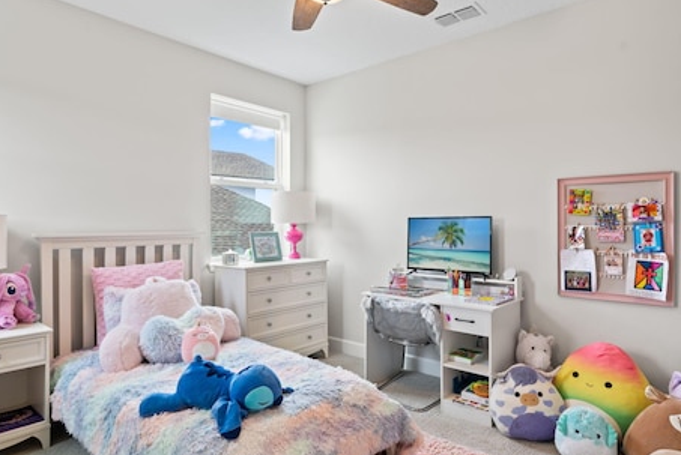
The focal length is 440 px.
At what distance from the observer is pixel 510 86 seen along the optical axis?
303 cm

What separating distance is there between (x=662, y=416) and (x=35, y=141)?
3.75m

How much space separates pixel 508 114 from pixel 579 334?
1562mm

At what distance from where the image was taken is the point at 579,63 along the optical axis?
8.91 ft

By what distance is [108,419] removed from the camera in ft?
6.57

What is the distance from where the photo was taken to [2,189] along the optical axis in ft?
8.78

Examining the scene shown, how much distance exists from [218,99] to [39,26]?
1.28m

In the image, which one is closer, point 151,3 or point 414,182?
point 151,3

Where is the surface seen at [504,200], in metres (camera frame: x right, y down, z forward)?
(1.19, -0.20, 3.08)

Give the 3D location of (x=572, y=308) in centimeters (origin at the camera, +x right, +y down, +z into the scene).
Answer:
(151, 52, 275)

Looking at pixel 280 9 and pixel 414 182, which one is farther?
pixel 414 182

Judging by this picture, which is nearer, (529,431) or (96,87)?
(529,431)

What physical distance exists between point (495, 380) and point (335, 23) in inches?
102

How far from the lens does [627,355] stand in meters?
2.44

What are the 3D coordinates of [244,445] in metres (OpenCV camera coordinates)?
(-0.34, 0.79, 1.63)

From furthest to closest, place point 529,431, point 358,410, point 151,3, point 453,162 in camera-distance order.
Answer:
point 453,162, point 151,3, point 529,431, point 358,410

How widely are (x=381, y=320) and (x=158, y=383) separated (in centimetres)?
150

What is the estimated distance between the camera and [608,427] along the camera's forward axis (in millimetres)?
2129

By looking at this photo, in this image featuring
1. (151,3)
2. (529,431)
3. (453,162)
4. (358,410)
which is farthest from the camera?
(453,162)

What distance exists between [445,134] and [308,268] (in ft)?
5.28

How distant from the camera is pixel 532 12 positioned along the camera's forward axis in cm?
284

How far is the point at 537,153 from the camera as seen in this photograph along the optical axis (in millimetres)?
2915

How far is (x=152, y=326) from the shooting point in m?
2.49
